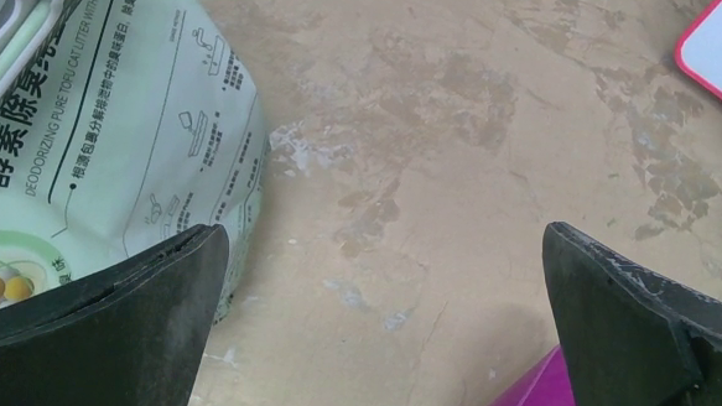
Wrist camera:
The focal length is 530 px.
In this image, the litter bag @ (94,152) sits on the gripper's left.
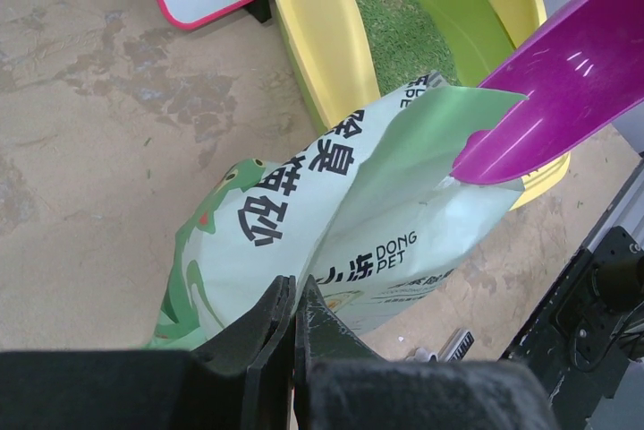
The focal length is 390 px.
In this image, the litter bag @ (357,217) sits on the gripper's right.
